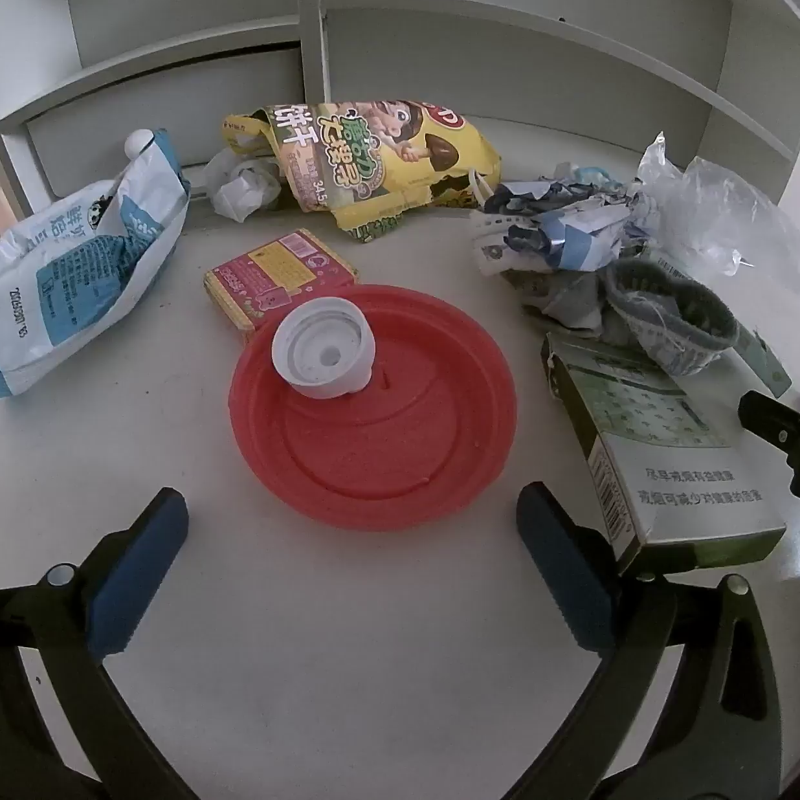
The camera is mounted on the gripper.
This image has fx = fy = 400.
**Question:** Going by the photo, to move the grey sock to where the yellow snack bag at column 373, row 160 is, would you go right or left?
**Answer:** left

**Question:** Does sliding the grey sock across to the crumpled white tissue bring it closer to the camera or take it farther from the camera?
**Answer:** farther

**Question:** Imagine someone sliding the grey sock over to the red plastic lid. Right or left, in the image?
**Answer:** left

